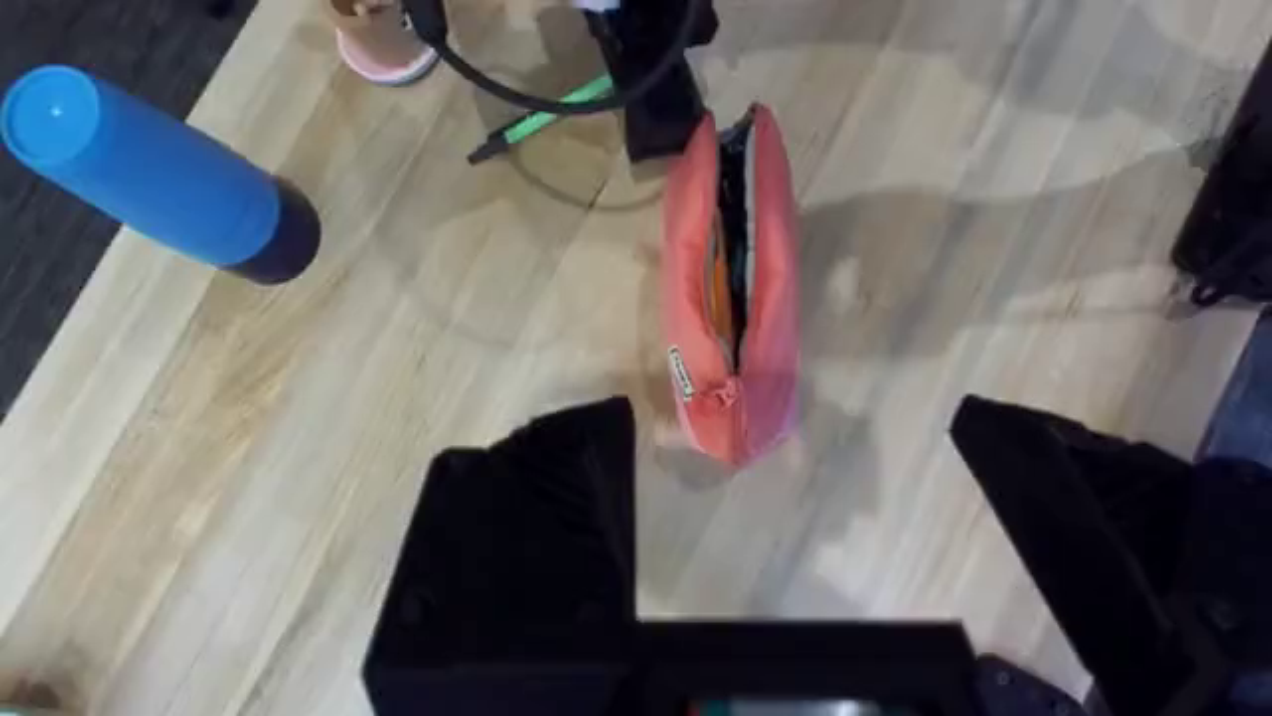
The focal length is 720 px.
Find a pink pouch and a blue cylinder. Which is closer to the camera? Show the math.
Pink pouch: pixel (732, 279), depth ~ 46.5 cm
Blue cylinder: pixel (150, 170), depth ~ 38.9 cm
Compare the depths: 38.9 < 46.5
Answer: blue cylinder
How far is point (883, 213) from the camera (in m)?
0.52
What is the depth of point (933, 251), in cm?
51.6
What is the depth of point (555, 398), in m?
0.52
